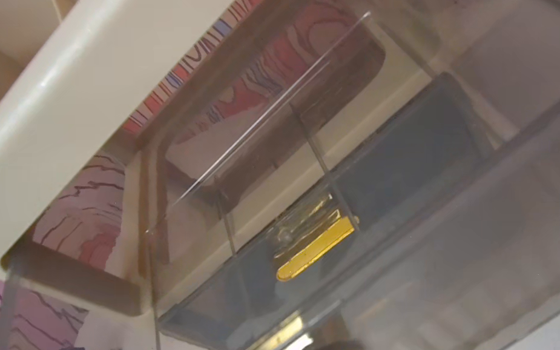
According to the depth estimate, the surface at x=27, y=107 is 15.6 cm from the camera.
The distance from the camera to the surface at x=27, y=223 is 17.7 cm.
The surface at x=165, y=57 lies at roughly 15.3 cm from the camera.
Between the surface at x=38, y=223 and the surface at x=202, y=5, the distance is 13.1 cm.
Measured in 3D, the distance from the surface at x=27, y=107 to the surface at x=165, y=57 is 5.0 cm.
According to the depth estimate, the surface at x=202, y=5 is 14.7 cm from the camera.
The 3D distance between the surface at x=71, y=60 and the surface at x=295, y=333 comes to 11.9 cm.
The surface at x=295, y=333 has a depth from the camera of 7.9 cm.
